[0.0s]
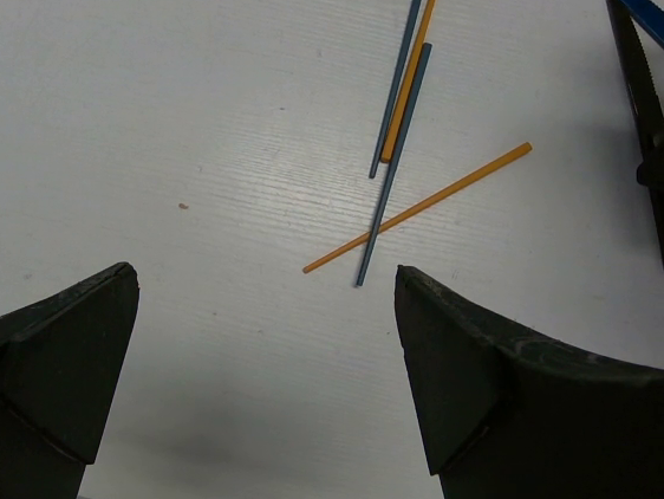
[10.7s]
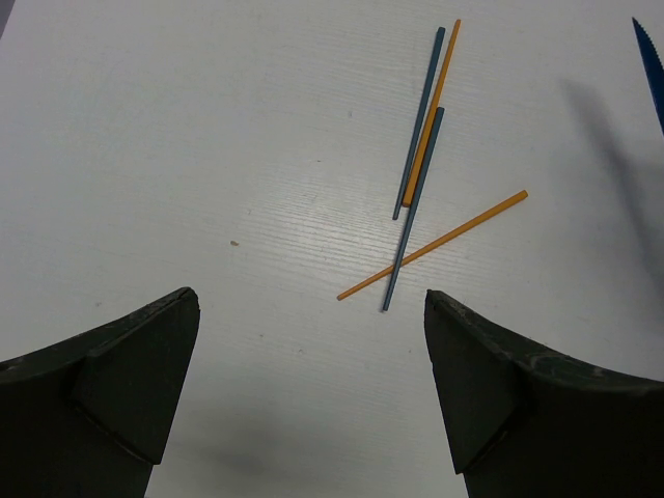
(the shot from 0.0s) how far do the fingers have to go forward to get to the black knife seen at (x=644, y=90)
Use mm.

212

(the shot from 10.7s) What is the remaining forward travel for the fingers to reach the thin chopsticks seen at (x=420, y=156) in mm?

207

